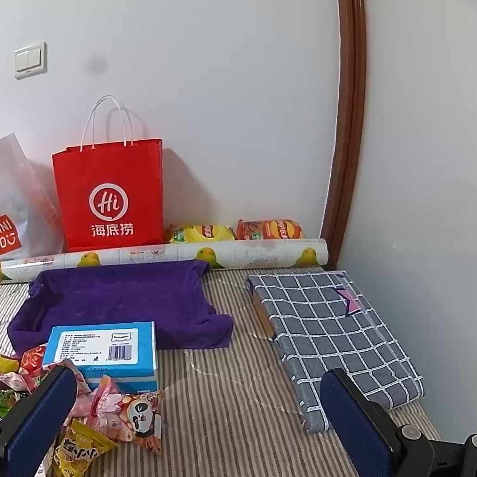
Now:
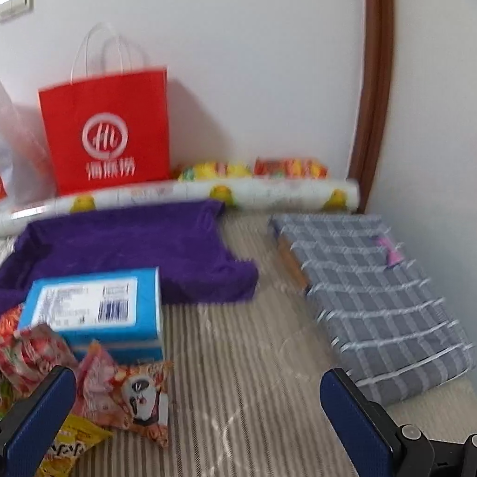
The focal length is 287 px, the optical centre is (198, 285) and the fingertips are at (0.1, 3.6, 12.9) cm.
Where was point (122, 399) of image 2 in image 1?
[126, 418]
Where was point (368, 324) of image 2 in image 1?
[325, 363]
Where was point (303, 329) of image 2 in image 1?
[269, 368]
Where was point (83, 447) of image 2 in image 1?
[96, 453]
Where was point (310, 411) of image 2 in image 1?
[271, 430]
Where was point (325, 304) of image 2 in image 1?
[287, 348]
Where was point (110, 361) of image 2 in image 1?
[118, 390]
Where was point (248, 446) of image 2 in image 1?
[222, 456]
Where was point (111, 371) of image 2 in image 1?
[118, 397]
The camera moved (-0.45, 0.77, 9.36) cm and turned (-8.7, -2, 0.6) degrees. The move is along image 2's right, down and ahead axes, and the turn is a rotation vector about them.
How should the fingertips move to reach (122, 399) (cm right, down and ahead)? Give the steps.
In image 1: (126, 418)
Lens distortion: too large to triangulate
Depth ≈ 22.9 cm
Right of the camera ≈ -6.7 cm
Down from the camera ≈ 9.8 cm
Offset = (right, down, depth) − fingertips = (-6.7, 9.8, 22.9) − (0.1, 3.6, 12.9) = (-6.8, 6.2, 10.0) cm
Would the fingertips close on that exact spot? no
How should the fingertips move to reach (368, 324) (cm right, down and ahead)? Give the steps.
In image 1: (325, 363)
Lens distortion: too large to triangulate
Depth ≈ 29.3 cm
Right of the camera ≈ 20.0 cm
Down from the camera ≈ 4.6 cm
Offset = (right, down, depth) − fingertips = (20.0, 4.6, 29.3) − (0.1, 3.6, 12.9) = (19.9, 1.0, 16.4) cm
Would the fingertips close on that exact spot? no
